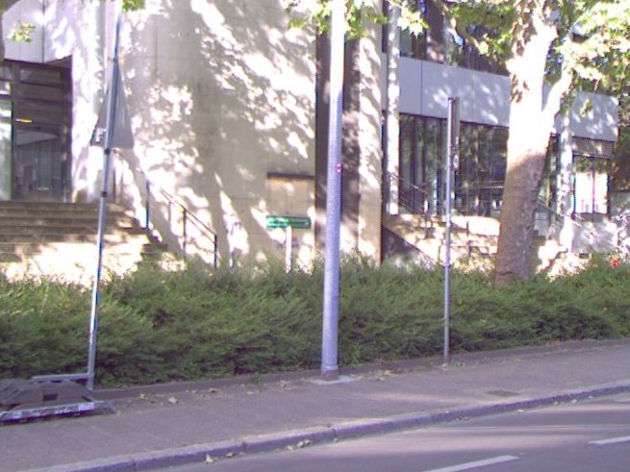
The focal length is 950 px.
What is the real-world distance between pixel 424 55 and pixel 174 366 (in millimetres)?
22713

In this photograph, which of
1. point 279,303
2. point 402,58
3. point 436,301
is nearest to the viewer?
point 279,303

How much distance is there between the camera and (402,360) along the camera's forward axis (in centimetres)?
1143

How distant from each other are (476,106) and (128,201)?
16065mm

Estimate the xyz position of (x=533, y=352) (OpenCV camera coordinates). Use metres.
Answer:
(2.94, 1.51, 12.89)

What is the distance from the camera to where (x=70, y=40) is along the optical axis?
21.1 m

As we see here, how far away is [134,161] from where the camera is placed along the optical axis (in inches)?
753

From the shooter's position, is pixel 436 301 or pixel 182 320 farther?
pixel 436 301

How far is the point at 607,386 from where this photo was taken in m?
10.8

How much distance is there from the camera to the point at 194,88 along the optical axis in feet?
63.0

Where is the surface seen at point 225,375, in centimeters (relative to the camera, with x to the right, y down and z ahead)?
(-93, 139, 983)

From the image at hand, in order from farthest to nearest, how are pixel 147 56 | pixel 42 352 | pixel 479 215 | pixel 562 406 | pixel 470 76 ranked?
pixel 470 76 → pixel 479 215 → pixel 147 56 → pixel 562 406 → pixel 42 352

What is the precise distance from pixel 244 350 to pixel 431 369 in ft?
7.91

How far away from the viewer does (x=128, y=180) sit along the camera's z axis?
19.2 metres

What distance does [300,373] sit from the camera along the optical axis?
412 inches

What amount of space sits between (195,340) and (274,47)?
11.6m

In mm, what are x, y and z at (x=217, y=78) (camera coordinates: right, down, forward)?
(-1981, -3095, 19434)

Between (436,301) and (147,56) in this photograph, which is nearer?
(436,301)

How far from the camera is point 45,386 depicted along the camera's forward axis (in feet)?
26.1

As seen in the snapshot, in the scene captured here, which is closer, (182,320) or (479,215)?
(182,320)

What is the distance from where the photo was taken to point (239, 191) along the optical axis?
1981 centimetres

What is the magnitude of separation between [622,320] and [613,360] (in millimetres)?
2661

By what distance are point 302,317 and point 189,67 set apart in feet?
30.6
